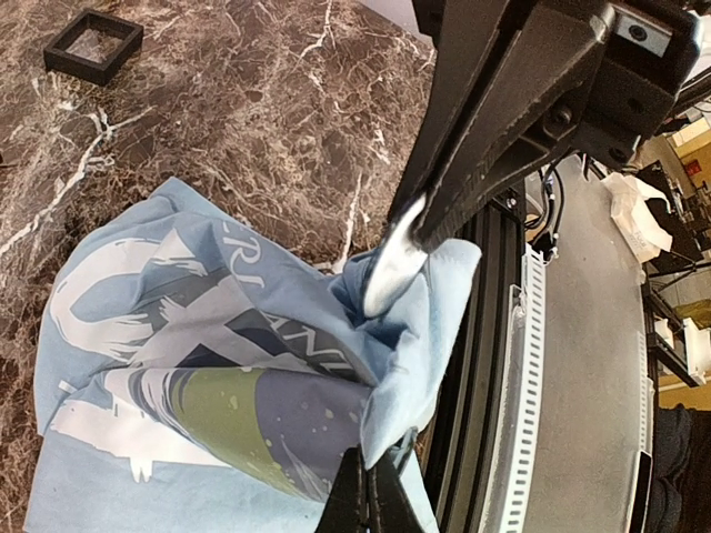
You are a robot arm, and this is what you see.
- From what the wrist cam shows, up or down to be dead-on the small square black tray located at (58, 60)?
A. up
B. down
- A
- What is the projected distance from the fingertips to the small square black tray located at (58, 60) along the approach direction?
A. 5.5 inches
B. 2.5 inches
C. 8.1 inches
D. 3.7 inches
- C
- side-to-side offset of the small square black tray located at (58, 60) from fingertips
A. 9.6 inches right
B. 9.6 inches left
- B
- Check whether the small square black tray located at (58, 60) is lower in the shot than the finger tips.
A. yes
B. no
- B
